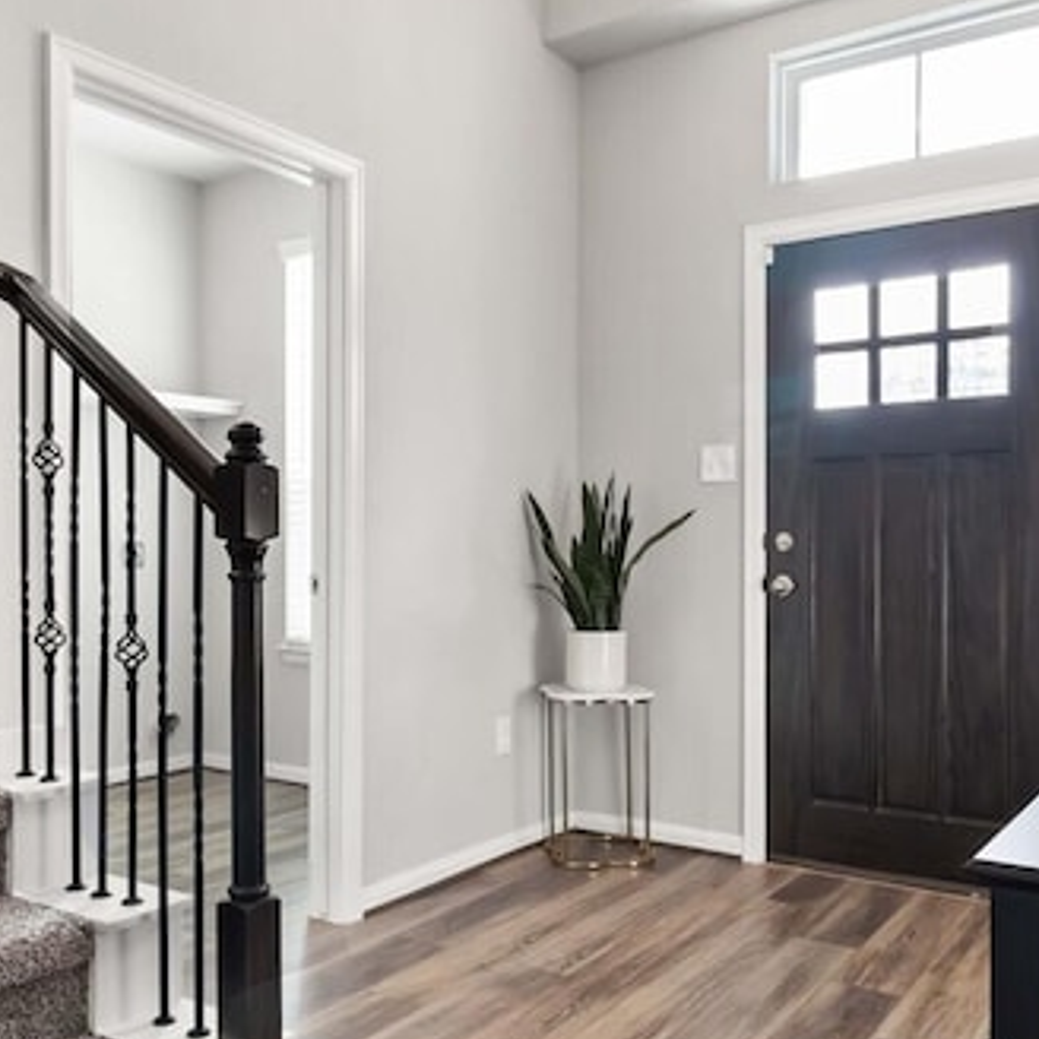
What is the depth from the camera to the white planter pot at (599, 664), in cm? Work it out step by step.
Edge pixels: (596, 630), (596, 693)
Real size across the line of sight ≈ 20.3 cm
Apparent size = 693 - 630 = 63 px
Focal length ≈ 1100 px
Depth = focal length * real size / apparent size = 1100 * 20.3 / 63 = 354.4 cm
